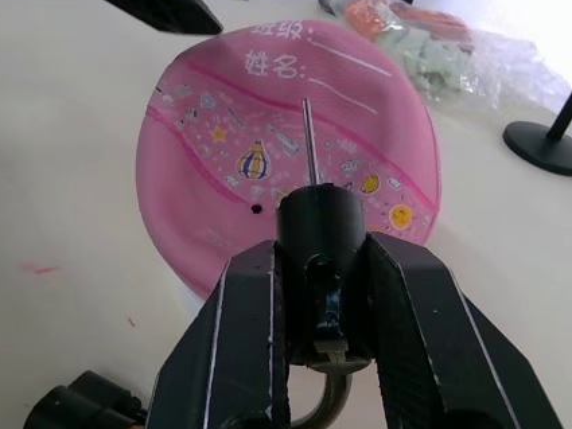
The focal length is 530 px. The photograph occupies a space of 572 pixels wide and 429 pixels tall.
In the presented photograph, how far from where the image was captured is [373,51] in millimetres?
261

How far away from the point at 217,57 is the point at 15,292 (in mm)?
171

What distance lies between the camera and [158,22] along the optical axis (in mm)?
283

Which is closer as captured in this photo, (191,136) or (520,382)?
(520,382)

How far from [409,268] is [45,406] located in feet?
0.629

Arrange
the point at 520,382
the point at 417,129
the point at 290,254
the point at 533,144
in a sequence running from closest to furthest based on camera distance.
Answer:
the point at 520,382
the point at 290,254
the point at 417,129
the point at 533,144

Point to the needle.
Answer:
[310,147]

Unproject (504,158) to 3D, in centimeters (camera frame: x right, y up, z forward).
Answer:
(22.7, 5.9, 55.9)

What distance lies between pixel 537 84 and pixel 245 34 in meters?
0.504

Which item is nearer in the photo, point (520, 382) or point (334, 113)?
point (520, 382)

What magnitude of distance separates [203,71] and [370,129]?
0.093m

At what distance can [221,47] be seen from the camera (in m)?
0.279

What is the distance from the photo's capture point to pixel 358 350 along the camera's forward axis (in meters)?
0.089

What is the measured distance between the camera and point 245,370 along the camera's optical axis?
6.3cm

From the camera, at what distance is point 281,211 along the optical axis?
0.344 feet

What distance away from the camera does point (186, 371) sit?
0.212ft

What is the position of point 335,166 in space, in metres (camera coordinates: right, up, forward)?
(0.024, 0.023, 0.260)

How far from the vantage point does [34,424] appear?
21.0 cm
